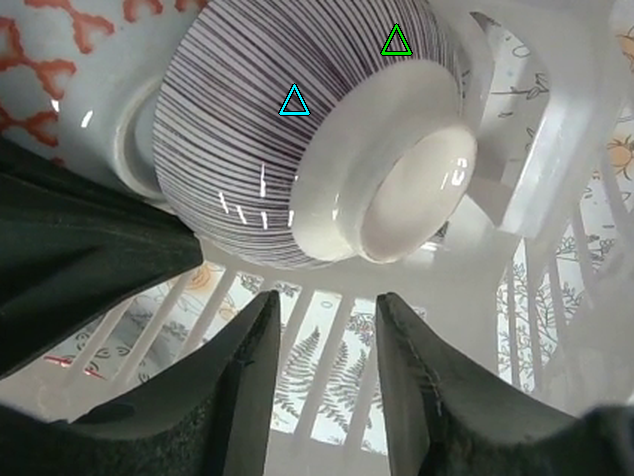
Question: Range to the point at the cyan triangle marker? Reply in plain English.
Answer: It's 15.6 centimeters away.

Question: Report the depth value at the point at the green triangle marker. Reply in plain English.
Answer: Looks like 15.8 centimeters.

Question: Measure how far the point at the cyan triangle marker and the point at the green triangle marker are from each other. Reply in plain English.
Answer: About 3.3 centimeters.

